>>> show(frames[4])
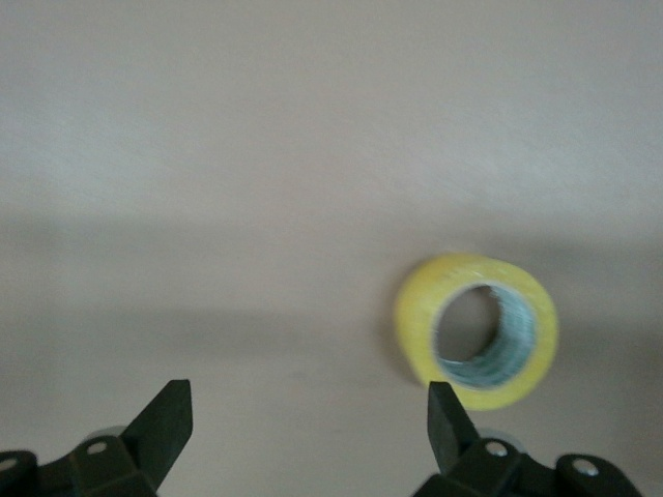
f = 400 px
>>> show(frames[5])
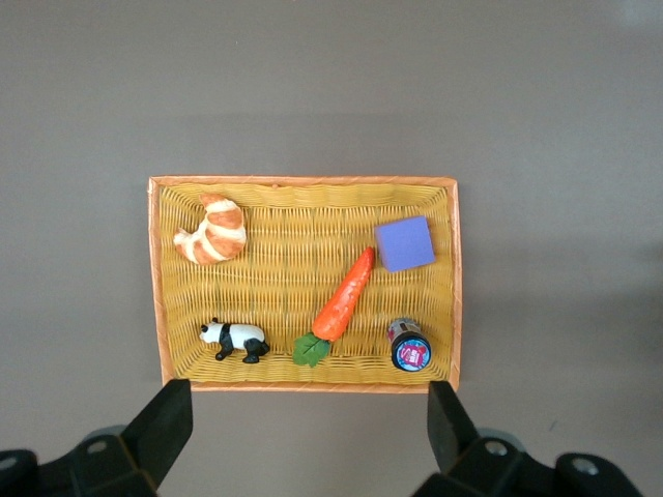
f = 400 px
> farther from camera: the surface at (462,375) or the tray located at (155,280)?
the surface at (462,375)
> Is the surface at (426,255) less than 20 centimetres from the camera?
no
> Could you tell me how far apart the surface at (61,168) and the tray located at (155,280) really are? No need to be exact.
23 centimetres
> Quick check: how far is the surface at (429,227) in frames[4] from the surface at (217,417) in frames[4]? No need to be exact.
23 centimetres
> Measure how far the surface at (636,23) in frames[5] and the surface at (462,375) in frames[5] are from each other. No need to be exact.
55 centimetres
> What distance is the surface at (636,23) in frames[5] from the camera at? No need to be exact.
55 centimetres
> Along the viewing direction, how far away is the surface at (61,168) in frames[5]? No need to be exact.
57 centimetres
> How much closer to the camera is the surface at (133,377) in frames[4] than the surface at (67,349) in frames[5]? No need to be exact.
27 centimetres
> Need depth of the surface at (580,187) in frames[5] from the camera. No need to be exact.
57 centimetres
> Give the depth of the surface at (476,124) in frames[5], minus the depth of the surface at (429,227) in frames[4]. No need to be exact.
24 centimetres
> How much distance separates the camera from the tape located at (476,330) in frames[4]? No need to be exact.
33 centimetres
